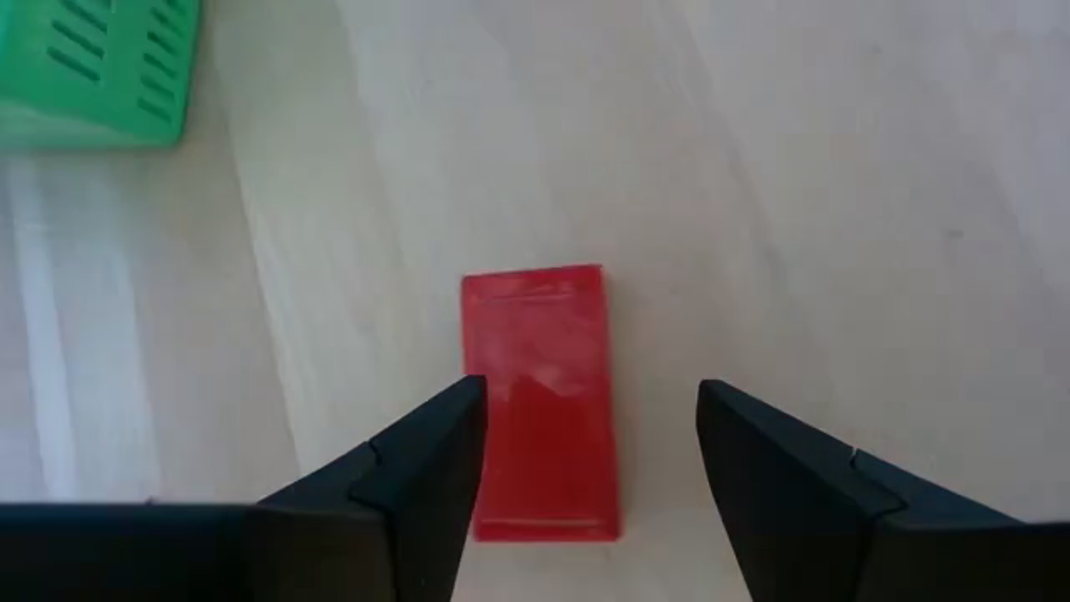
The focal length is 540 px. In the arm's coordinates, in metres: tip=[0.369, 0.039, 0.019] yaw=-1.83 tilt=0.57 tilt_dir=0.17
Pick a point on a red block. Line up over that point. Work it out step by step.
Red block: at (537, 325)
Where the gripper would land: (598, 400)
Gap right in the picture ≈ -0.013 m
Gap up in the picture ≈ 0.016 m
Picture right, in the arm's axes = (cos(yaw), sin(yaw)) = (cos(-1.83), sin(-1.83)) = (-0.256, -0.967)
Picture up, in the arm's axes = (-sin(yaw), cos(yaw)) = (0.967, -0.256)
Move = gap right * picture right + gap up * picture up = -0.013 * (-0.256, -0.967) + 0.016 * (0.967, -0.256) = (0.019, 0.008) m
Goal = tip + move = (0.369, 0.039) + (0.019, 0.008) = (0.388, 0.047) m
Distance to move = sqrt(0.019^2 + 0.008^2) = 0.021 m
Already lined up (within 0.02 m)? 0.021 >= 0.02, so no
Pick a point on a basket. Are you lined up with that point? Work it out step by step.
Basket: at (94, 52)
Where the gripper would land: (598, 400)
Gap right in the picture ≈ -0.133 m
Gap up in the picture ≈ 0.094 m
Picture right, in the arm's axes = (cos(yaw), sin(yaw)) = (cos(-1.83), sin(-1.83)) = (-0.256, -0.967)
Picture up, in the arm's axes = (-sin(yaw), cos(yaw)) = (0.967, -0.256)
Move = gap right * picture right + gap up * picture up = -0.133 * (-0.256, -0.967) + 0.094 * (0.967, -0.256) = (0.125, 0.105) m
Goal = tip + move = (0.369, 0.039) + (0.125, 0.105) = (0.494, 0.144) m
Distance to move = sqrt(0.125^2 + 0.105^2) = 0.163 m
Lined up (within 0.02 m)? 0.163 >= 0.02, so no
